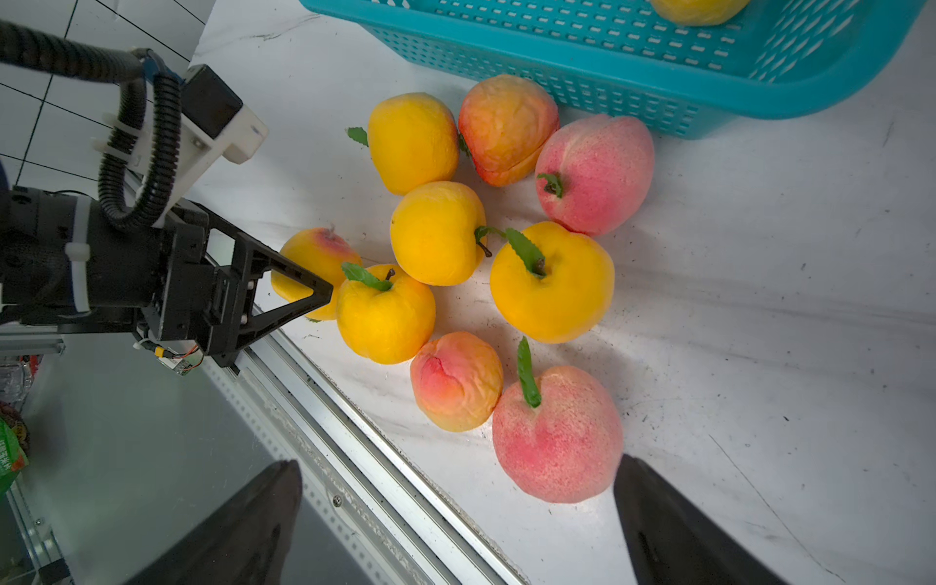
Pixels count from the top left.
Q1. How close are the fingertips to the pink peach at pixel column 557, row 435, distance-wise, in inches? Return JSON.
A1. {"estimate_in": 4.3}

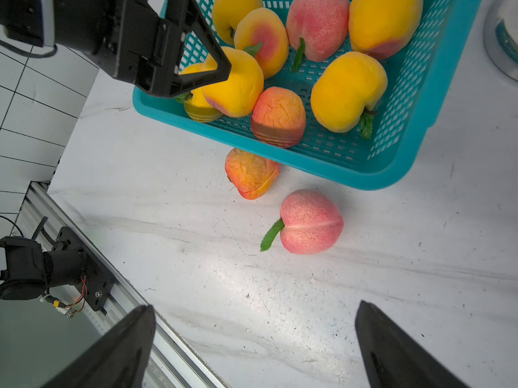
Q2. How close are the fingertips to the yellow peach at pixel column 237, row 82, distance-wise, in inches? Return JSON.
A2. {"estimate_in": 9.4}

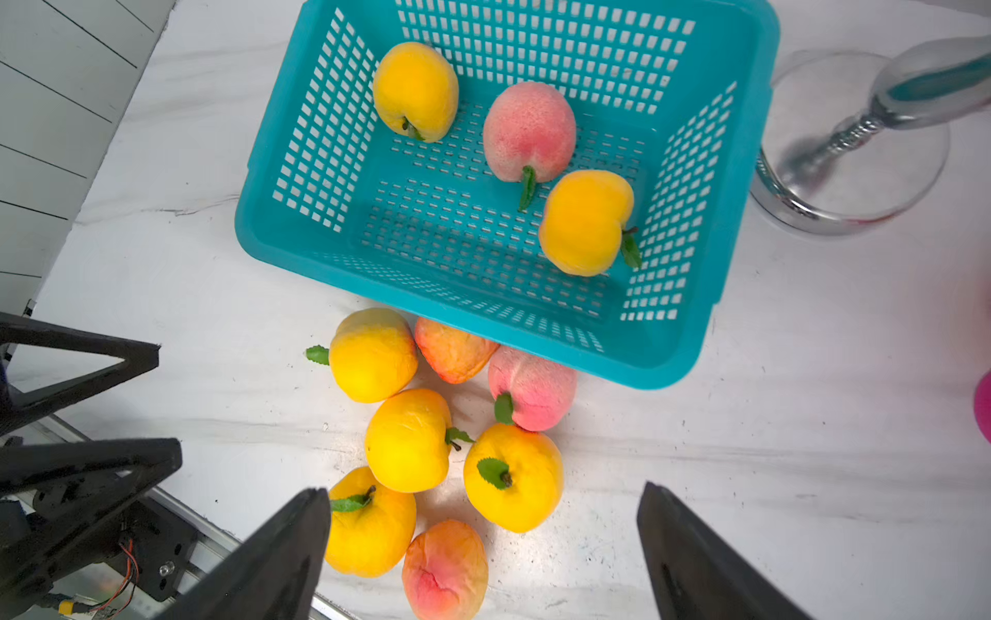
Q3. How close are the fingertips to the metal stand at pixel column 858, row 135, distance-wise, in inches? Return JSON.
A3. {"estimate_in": 15.5}

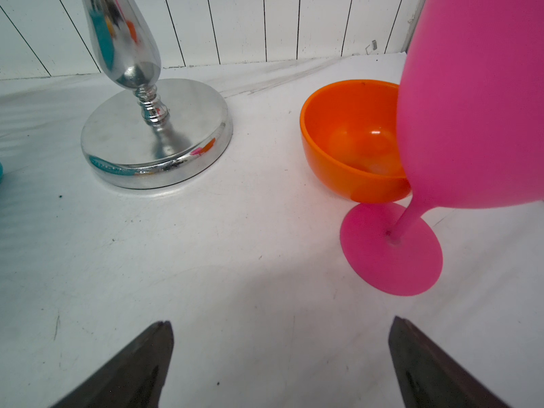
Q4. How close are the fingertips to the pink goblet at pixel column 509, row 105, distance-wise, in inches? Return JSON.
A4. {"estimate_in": 4.1}

